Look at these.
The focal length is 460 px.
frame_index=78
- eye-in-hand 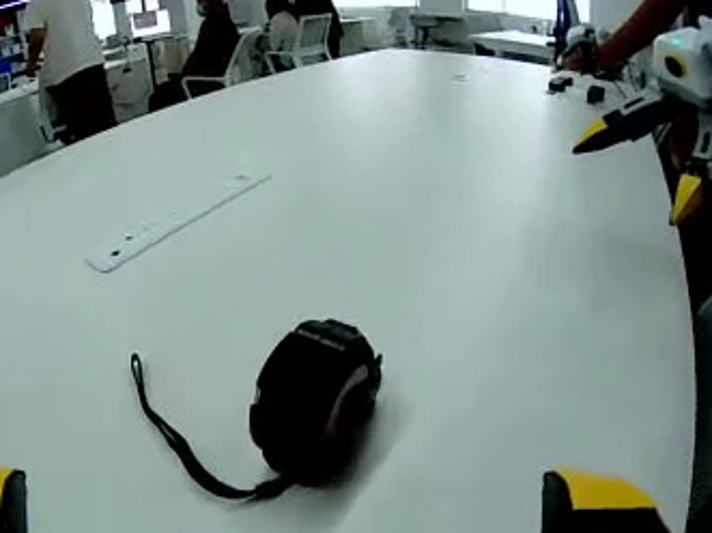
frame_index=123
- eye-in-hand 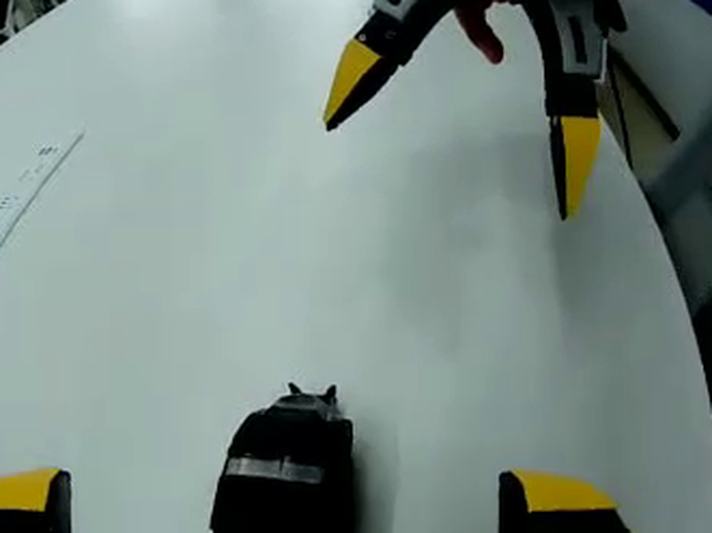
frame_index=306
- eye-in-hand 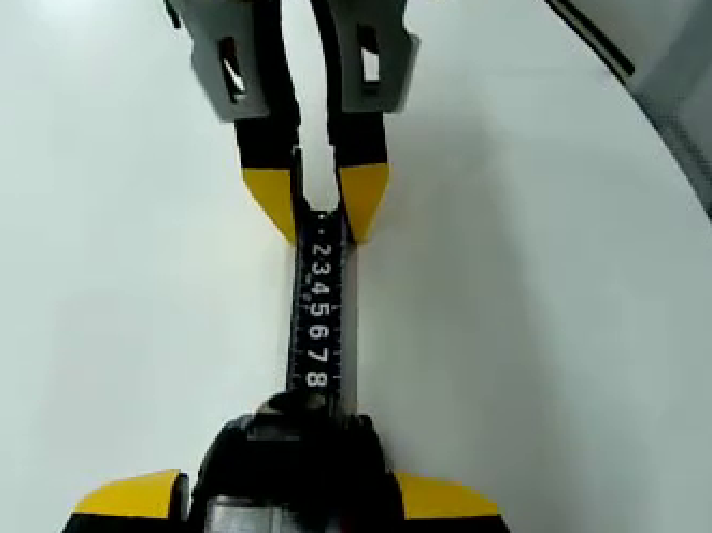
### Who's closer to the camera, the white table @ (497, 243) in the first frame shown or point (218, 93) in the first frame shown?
the white table @ (497, 243) in the first frame shown

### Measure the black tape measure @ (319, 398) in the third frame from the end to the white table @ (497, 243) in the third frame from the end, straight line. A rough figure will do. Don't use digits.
thirty-three centimetres

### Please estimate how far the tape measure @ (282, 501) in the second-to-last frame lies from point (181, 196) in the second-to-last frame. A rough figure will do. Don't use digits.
twenty-eight centimetres

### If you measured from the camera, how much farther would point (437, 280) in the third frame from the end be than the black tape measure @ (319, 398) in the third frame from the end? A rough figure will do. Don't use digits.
twenty-one centimetres

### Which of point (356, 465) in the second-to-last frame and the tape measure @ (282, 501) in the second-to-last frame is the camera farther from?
point (356, 465) in the second-to-last frame

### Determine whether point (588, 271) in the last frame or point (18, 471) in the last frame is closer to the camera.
point (18, 471) in the last frame

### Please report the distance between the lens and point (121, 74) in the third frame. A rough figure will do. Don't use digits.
thirty-three centimetres

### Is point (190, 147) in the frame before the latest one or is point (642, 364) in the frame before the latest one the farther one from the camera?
point (190, 147) in the frame before the latest one

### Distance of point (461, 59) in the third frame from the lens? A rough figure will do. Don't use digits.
thirty-two centimetres

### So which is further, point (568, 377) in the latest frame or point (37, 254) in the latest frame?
point (37, 254) in the latest frame

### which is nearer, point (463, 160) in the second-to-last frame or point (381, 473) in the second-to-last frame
point (381, 473) in the second-to-last frame

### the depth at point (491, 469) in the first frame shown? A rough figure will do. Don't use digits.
twenty-six centimetres

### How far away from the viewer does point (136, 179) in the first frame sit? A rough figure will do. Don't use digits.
sixty-eight centimetres

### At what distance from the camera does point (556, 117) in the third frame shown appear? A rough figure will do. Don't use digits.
twenty-eight centimetres

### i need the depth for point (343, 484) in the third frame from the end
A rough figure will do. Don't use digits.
twenty-five centimetres

